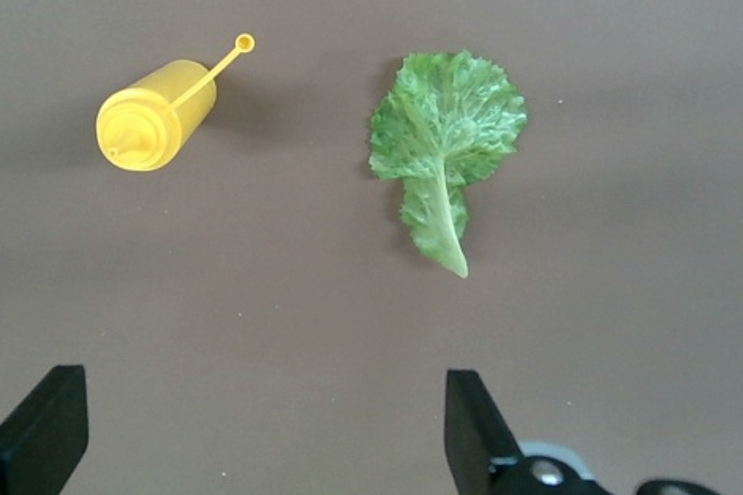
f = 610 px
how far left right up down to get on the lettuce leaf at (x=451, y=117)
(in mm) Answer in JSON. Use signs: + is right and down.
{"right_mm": 118, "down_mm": -57}
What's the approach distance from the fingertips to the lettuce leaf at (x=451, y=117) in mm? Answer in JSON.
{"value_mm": 304}
